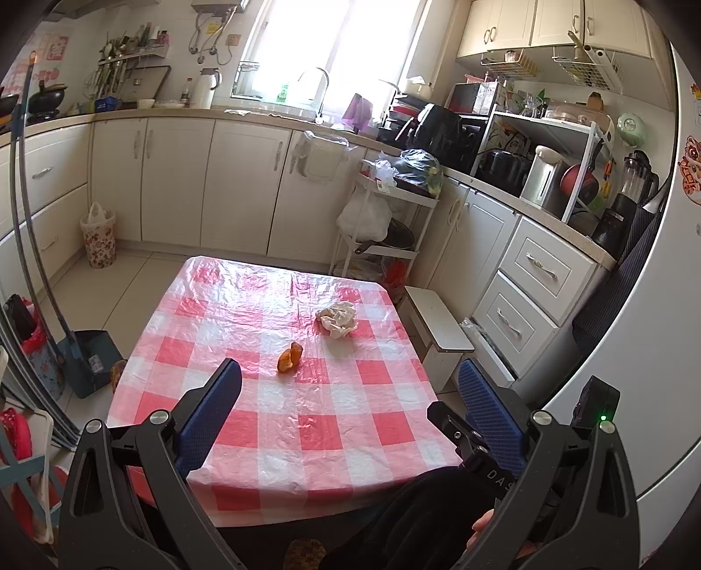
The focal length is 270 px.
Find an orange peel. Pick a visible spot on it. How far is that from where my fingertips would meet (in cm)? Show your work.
Where the fingertips would meet: pixel (347, 355), depth ≈ 13.1 cm
Orange peel: pixel (285, 357), depth ≈ 39.0 cm
Forward = object depth − fingertip depth = 39.0 − 13.1 = 25.9 cm
Right of the fingertips ≈ -9.4 cm
Down from the fingertips ≈ 7.5 cm
Total distance = √(forward² + right² + down²) = √(25.9² + (-9.4)² + 7.5²) = 28.6 cm
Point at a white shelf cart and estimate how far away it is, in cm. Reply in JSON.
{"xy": [398, 253], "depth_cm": 125.1}
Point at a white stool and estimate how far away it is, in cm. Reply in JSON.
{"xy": [438, 325], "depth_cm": 93.5}
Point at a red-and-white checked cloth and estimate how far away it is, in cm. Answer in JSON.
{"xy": [306, 420], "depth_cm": 32.8}
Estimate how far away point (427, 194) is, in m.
1.101
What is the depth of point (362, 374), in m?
0.432
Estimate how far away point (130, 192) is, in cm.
97.4
